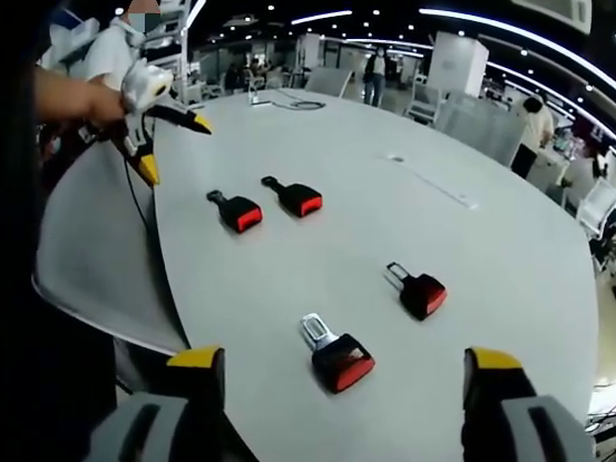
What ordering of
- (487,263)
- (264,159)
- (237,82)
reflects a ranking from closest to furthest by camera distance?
(487,263), (264,159), (237,82)

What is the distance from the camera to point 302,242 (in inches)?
13.69

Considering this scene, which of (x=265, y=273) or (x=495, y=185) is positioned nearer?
(x=265, y=273)

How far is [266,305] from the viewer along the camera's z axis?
266mm

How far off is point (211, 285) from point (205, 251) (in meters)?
0.067

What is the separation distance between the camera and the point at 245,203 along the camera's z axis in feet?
1.222

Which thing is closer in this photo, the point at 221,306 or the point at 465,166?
the point at 221,306

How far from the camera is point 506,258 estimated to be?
1.080 feet

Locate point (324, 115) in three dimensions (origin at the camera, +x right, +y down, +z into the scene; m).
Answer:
(0.063, -0.517, 0.961)

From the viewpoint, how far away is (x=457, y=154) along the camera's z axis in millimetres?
738

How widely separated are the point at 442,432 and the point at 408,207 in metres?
0.388

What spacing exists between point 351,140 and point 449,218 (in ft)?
1.364

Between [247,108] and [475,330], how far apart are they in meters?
1.265

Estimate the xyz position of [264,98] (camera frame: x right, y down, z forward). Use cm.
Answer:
(-29.2, -84.0, 131.3)

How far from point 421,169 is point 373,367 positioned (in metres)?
0.539

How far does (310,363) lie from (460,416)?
18.0cm

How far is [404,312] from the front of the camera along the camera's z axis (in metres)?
0.259

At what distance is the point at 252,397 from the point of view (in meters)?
0.183

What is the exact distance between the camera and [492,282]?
0.948ft

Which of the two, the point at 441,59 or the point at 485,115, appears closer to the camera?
the point at 485,115

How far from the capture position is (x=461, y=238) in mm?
366

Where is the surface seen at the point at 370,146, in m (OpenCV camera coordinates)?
(0.186, -0.263, 0.675)

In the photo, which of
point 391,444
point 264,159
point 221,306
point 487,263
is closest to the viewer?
point 391,444
